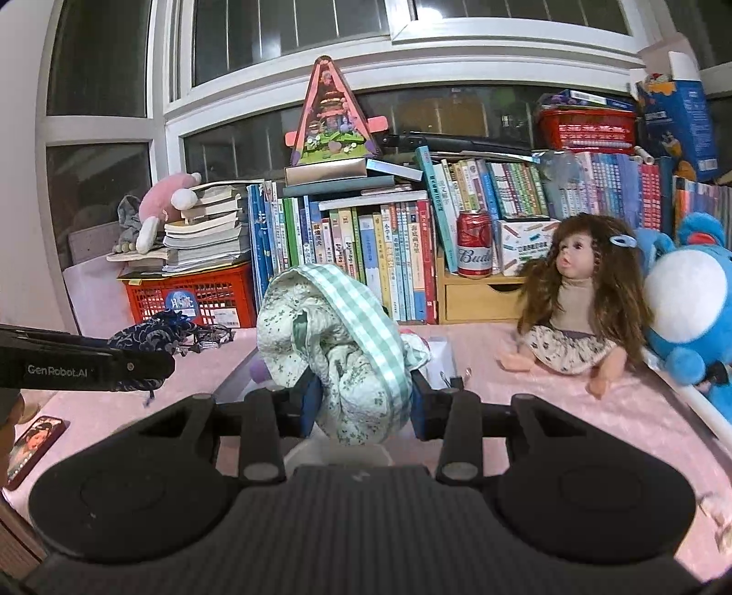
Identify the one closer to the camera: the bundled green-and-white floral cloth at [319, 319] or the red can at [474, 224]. The bundled green-and-white floral cloth is closest.
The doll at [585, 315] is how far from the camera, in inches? That's 15.8 inches.
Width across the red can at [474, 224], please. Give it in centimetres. Close to 6.1 centimetres.
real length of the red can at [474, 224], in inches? Best guess, 4.7 inches.
